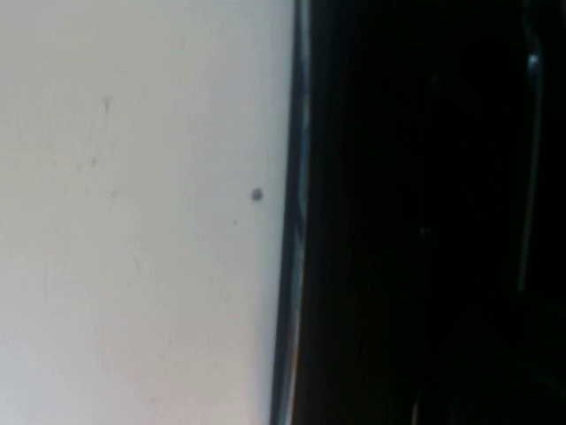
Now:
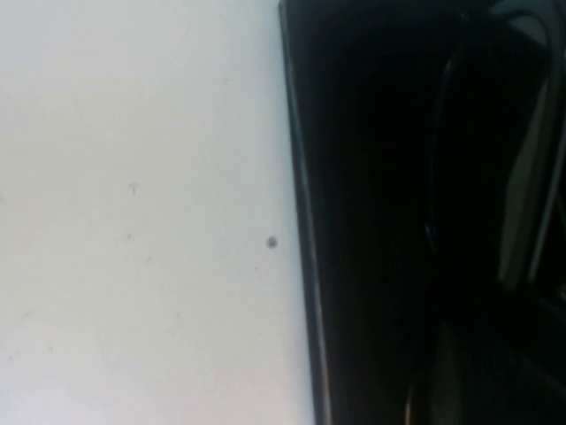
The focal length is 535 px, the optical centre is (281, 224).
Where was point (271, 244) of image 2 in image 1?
[255, 197]
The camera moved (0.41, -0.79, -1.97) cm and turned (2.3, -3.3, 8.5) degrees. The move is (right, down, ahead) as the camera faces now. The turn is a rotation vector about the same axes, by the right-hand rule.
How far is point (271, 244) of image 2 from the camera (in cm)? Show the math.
In image 1: (255, 197)
Lens distortion: small
With the camera's turn undone = (255, 197) rotated by (-2.3, 3.3, -8.5) degrees = (284, 220)
Disparity in y = 220 - 244 = -24 px
Pixels from centre = 220 - 224 = -4 px
Depth = (focal length * move down - pixels from centre * move ahead) / disparity = (535 * (-0.79) - (-4) * (-1.97)) / (-24) = (-422.65 - 7.88) / (-24) = -430.53 / (-24) = 17.9 cm
